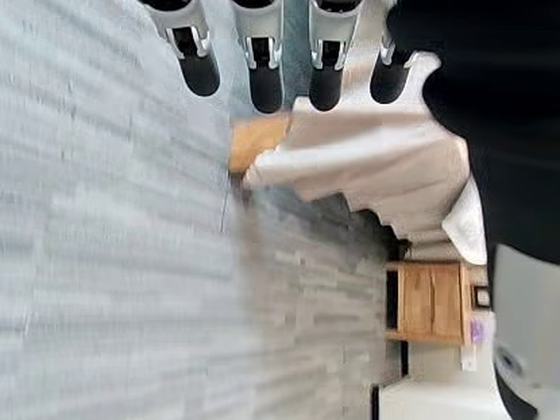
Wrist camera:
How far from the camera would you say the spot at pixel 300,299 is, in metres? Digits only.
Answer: 1.380
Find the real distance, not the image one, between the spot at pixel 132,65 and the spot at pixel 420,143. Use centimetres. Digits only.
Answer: 59.5
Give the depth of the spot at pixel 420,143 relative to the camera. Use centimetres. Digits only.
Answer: 87.0
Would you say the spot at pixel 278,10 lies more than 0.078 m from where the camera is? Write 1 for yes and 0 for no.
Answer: 1
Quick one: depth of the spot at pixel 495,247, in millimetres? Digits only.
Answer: 99
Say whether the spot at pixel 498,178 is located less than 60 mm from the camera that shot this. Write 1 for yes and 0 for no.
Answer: 0
